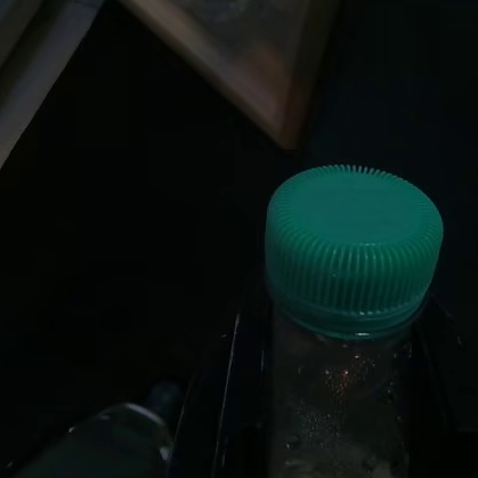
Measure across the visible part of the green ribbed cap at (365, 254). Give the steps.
True size ≈ 2.6 cm
Opposite edges: (265, 239), (435, 265)
Size in the image = √((435 − 265)² + (265 − 239)²) = 172 px
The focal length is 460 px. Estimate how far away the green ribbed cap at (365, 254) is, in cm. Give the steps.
Distance = focal length × true size / size in the image = 460 × 2.6 / 172 = 7.0 cm
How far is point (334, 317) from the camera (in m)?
0.069
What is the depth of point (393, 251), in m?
0.066
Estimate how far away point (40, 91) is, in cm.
76.0
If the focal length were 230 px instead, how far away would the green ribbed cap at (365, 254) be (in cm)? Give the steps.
Distance = focal length × true size / size in the image = 230 × 2.6 / 172 = 3.5 cm
